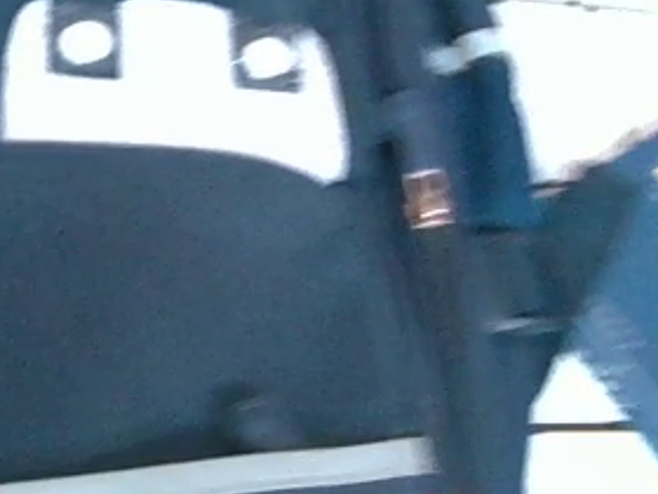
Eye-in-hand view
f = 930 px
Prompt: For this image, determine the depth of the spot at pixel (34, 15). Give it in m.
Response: approximately 0.281 m

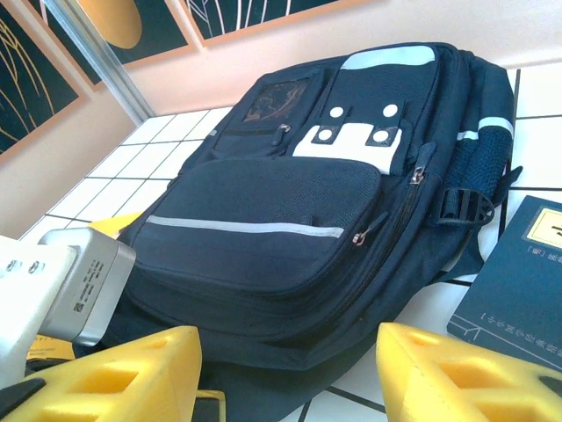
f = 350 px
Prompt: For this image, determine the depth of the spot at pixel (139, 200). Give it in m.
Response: approximately 0.527 m

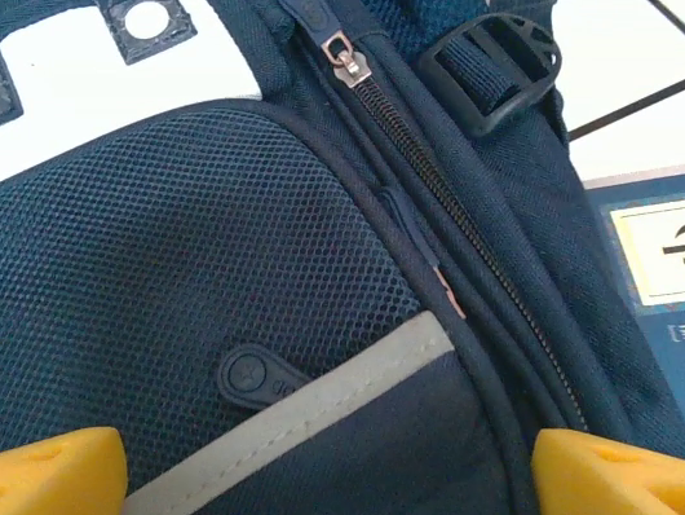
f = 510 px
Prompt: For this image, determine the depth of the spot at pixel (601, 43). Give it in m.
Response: approximately 0.197 m

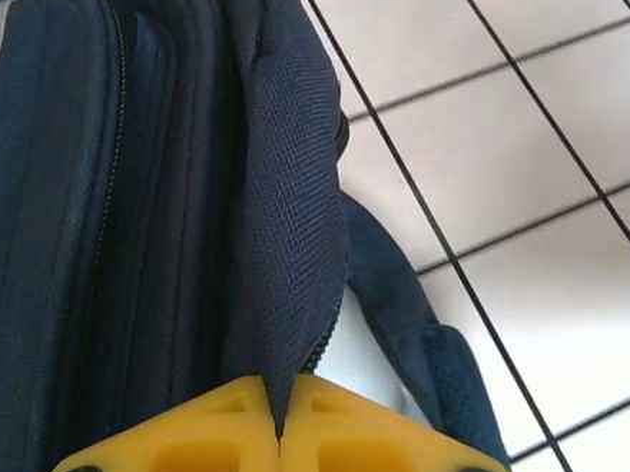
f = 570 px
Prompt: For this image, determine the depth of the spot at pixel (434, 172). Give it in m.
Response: approximately 0.335 m

